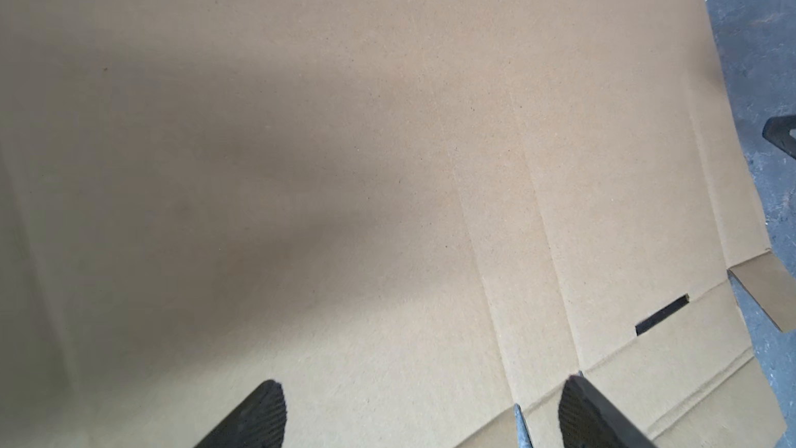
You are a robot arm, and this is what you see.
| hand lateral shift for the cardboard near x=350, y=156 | Left: 3.2 centimeters |
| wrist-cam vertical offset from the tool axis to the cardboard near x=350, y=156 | Up: 3.4 centimeters |
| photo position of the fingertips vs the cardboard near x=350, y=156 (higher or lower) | Lower |
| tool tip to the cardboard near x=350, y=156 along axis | 9.4 centimeters |
